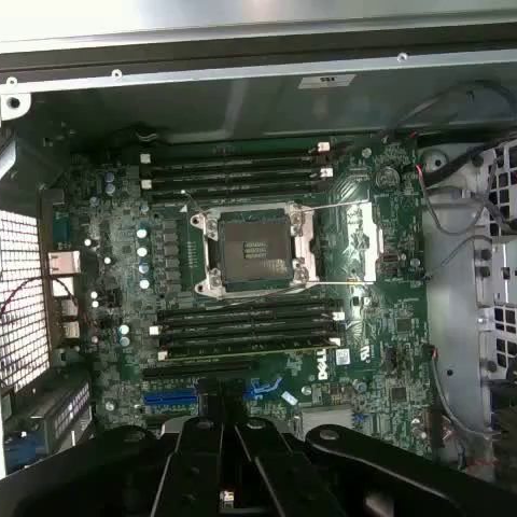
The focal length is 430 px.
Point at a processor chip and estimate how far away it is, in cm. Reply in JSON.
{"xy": [254, 247], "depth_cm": 35.1}
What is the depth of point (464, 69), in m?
0.233
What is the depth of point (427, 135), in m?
0.364
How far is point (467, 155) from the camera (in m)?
0.371
